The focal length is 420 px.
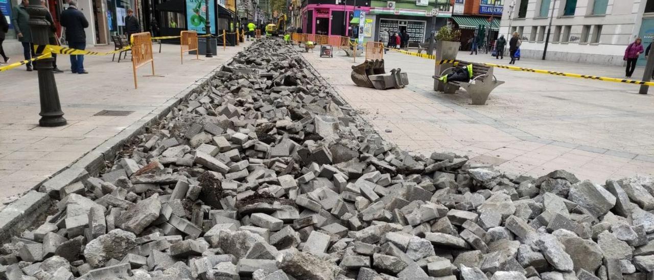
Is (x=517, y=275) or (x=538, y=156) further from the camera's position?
(x=538, y=156)

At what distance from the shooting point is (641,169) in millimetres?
5391

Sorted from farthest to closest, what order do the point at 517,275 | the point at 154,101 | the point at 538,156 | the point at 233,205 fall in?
1. the point at 154,101
2. the point at 538,156
3. the point at 233,205
4. the point at 517,275

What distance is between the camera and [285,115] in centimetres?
747

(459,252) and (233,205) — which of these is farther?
(233,205)

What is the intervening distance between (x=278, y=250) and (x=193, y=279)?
0.68 m

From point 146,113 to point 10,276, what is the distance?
4394mm

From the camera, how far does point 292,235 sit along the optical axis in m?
3.21

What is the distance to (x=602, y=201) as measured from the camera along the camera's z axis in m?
3.80

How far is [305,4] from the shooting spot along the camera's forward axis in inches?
2418

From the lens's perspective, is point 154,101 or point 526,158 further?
point 154,101

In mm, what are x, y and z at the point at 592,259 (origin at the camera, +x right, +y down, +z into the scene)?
(1960, 883, 3088)

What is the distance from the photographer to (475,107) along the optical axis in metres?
9.57

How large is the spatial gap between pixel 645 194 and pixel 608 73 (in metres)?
19.3

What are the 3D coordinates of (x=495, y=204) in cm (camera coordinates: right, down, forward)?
(149, 57, 369)

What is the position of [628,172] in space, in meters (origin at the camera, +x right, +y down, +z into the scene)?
(3.76, 0.41, 5.22)

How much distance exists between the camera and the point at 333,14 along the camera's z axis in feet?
171

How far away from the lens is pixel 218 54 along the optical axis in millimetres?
21078

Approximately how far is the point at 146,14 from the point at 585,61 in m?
32.3

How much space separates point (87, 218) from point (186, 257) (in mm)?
934

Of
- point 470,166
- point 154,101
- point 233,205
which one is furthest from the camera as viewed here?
point 154,101

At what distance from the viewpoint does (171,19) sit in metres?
29.0

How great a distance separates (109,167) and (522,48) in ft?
118
